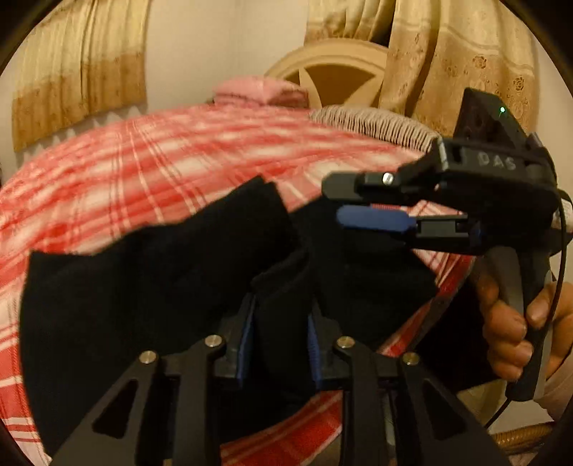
Give the depth of the point at <372, 123> relative to the camera. [m] Just the number.
0.649
Locate the striped pillow with one point. If it isn't there, say "NOT_FOUND".
<375, 124>
